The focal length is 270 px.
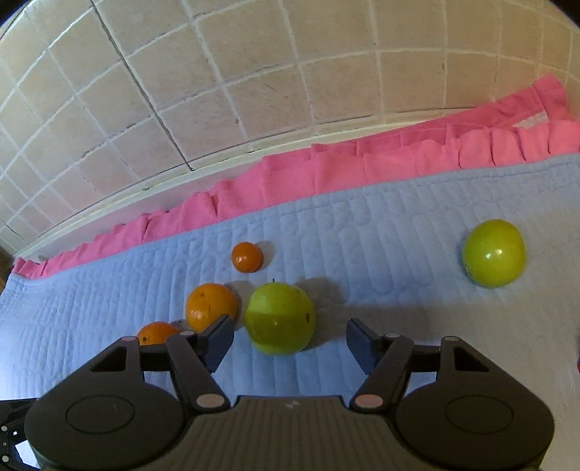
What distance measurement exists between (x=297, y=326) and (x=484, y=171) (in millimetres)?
234

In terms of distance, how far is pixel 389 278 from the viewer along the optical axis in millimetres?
191

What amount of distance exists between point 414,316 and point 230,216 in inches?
7.43

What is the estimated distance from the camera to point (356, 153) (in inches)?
10.21

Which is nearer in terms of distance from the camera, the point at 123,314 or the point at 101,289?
the point at 123,314

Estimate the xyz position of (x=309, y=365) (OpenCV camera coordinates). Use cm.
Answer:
(1.2, 7.4, 17.4)

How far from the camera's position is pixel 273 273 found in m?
0.217

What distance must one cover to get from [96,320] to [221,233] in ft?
0.582

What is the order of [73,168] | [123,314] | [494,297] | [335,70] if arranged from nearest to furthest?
[494,297] < [335,70] < [123,314] < [73,168]

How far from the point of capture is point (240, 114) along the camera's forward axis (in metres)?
0.246

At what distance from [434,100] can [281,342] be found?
0.282 meters

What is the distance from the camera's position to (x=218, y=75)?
20.7 cm

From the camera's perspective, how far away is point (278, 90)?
0.746 feet

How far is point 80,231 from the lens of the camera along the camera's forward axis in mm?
334

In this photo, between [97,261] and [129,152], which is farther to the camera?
[97,261]

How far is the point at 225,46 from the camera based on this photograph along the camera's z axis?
0.600 feet

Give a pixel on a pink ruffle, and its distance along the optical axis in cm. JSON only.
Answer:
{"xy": [326, 170], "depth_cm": 25.4}

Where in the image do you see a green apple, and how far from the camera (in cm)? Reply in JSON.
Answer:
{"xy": [279, 318], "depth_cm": 16.2}

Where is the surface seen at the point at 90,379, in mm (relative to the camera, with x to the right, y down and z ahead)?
(-52, 32, 50)

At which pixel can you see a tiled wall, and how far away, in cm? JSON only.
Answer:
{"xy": [217, 73], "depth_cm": 20.5}
